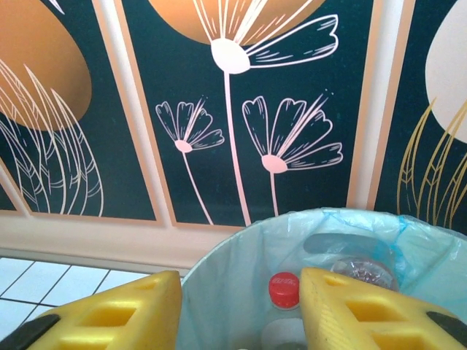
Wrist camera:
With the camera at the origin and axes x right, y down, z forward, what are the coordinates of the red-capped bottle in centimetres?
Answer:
(4.7, 10.1, 26.2)
